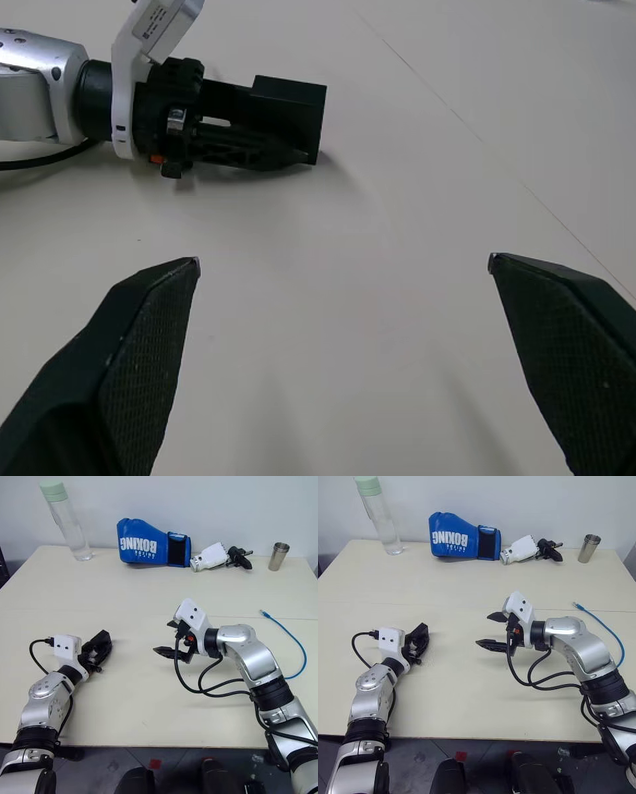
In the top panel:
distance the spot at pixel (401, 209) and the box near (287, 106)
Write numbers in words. ten centimetres
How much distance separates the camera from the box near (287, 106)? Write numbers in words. twenty-seven centimetres
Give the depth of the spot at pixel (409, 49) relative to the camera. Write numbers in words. forty-four centimetres
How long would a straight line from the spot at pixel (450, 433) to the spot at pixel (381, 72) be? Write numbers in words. thirty-two centimetres
